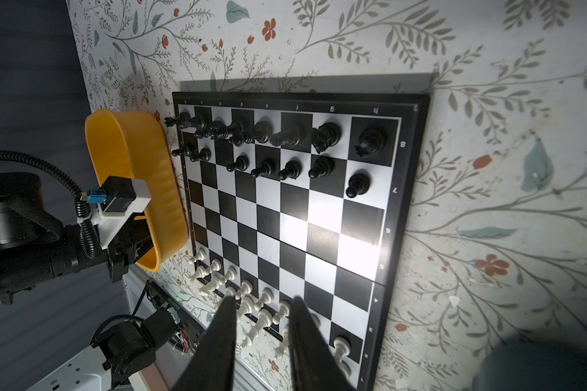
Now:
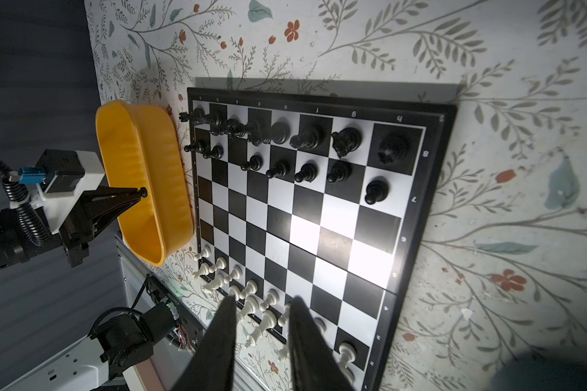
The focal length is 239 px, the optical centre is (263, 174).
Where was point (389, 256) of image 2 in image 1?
[376, 248]
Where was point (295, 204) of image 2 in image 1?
[282, 201]
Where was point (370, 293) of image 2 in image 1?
[360, 285]
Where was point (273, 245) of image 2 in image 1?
[264, 244]
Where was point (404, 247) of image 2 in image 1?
[389, 238]
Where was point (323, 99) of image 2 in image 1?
[303, 96]
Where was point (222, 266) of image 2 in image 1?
[217, 267]
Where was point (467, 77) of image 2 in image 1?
[439, 65]
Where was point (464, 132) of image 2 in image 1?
[440, 120]
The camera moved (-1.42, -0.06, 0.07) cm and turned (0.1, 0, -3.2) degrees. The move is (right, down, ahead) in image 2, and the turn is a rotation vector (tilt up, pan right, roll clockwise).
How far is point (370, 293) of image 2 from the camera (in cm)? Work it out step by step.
In image 1: (360, 285)
Lens distortion: small, but non-square pixels can throw off triangulation
Estimated depth ≈ 21.1 cm
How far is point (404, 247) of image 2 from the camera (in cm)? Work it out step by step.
In image 1: (389, 238)
Lens distortion: small
With the camera's turn undone = (389, 238) rotated by (-0.1, 0, 3.2) degrees = (385, 245)
Disparity in x = 385 − 404 = -19 px
Pixels from centre = 385 − 263 = 122 px
Depth = (focal length × move right − pixels from centre × move ahead) ÷ disparity = (239 × (-1.42) − 122 × 0.07) ÷ (-19) = (-339.38 − 8.54) ÷ (-19) = -347.92 ÷ (-19) = 18.3 cm
